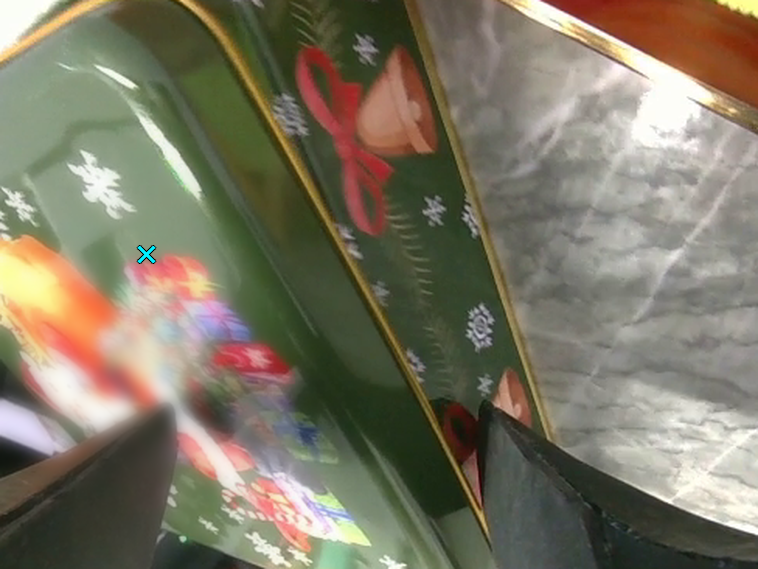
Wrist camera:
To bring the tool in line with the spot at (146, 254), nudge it left.
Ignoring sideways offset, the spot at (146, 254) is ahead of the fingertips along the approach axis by 8 millimetres.
